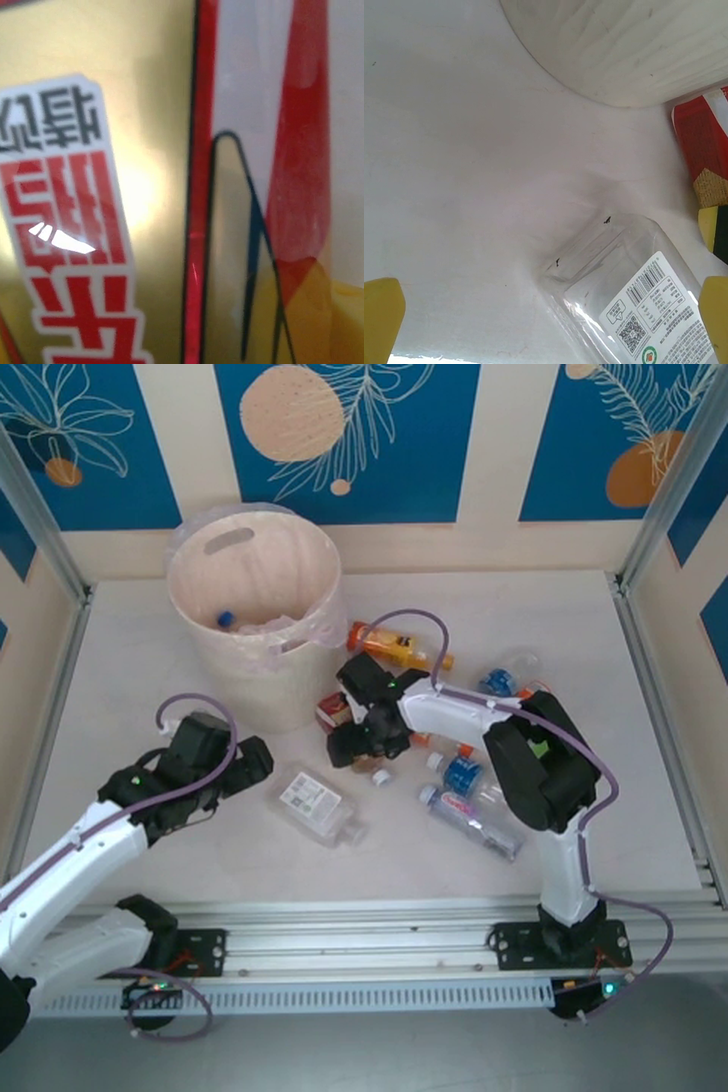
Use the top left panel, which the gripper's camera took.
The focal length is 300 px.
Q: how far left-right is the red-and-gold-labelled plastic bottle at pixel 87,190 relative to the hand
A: 1.8 cm to the left, roughly.
